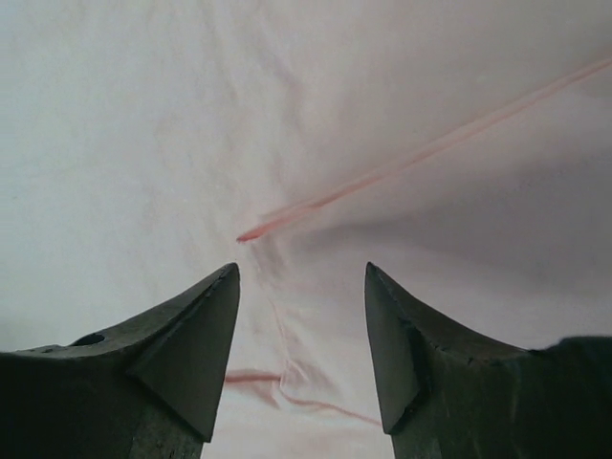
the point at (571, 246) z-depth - 145 mm
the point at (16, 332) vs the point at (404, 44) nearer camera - The point at (404, 44)
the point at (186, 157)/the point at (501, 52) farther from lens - The point at (186, 157)
